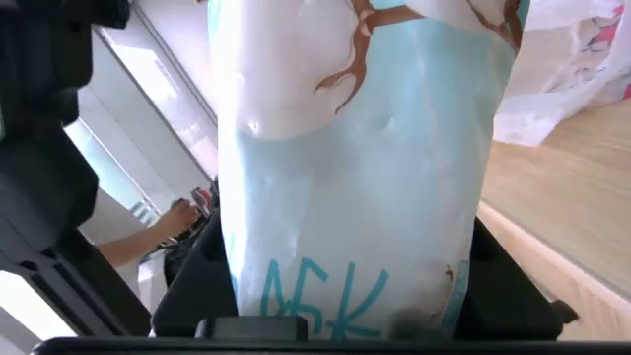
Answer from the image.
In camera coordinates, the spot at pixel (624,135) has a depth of 12.5 in.
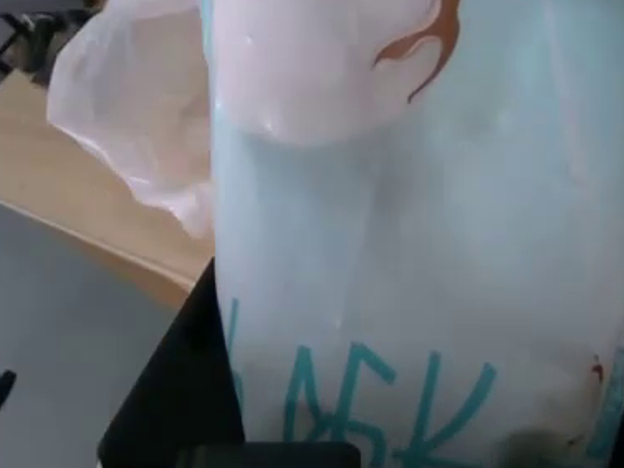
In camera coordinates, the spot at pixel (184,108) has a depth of 18.8 in.
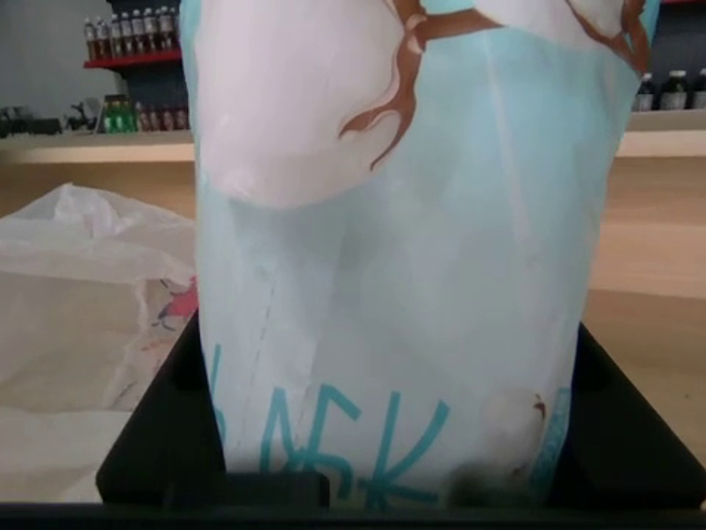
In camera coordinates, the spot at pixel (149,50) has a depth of 81.4 in.
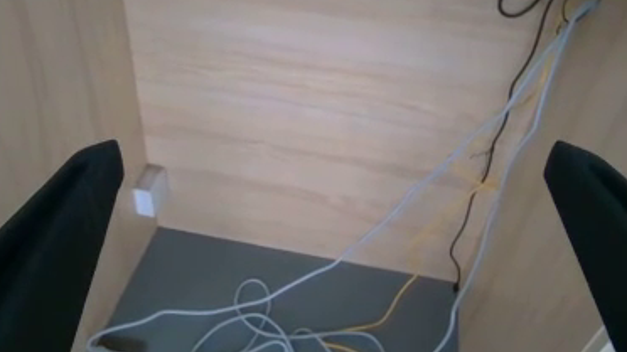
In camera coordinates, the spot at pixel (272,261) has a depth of 50.5 in.
